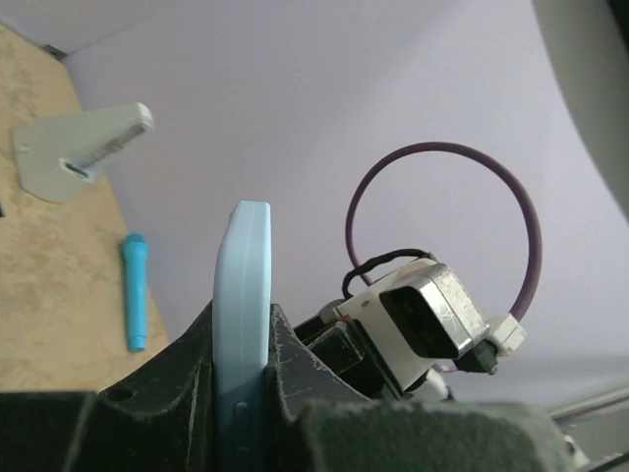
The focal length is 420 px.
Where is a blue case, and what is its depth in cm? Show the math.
Position in the image: (243, 263)
Endpoints: (212, 335), (267, 337)
Span in the image = sqrt((267 - 212)^2 + (337 - 335)^2) = 55 px
Real span ≈ 1.2 cm
Distance from the camera = focal length * real span / span in the image = 420 * 1.2 / 55 = 9.2 cm
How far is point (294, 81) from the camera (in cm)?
85.3
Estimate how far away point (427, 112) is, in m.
0.824
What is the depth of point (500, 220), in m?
0.809
